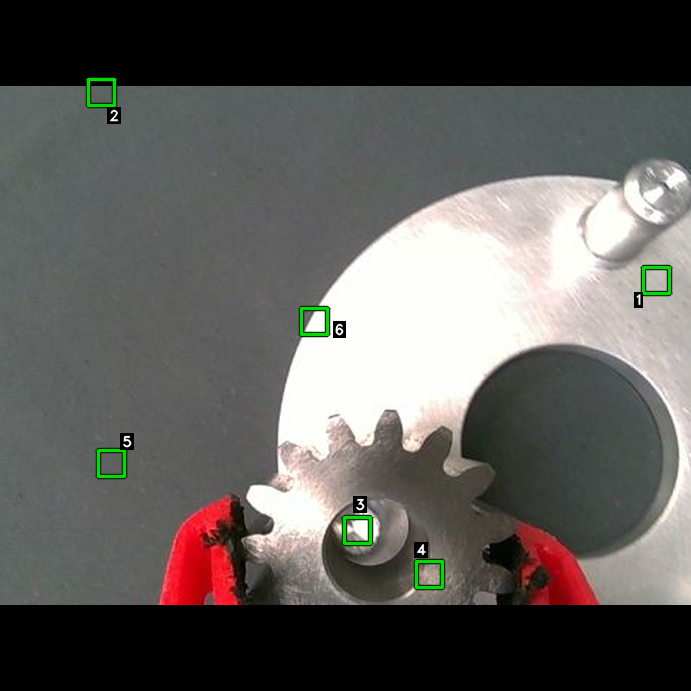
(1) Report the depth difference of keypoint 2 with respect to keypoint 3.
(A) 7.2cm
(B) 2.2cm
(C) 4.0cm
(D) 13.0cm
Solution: (A) 7.2cm
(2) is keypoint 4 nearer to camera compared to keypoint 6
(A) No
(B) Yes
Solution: (B) Yes
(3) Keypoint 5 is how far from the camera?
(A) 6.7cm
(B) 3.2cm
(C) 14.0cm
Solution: (C) 14.0cm
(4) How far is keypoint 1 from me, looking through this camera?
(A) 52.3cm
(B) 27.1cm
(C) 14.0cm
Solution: (C) 14.0cm
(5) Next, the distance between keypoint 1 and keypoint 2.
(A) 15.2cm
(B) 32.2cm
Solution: (A) 15.2cm
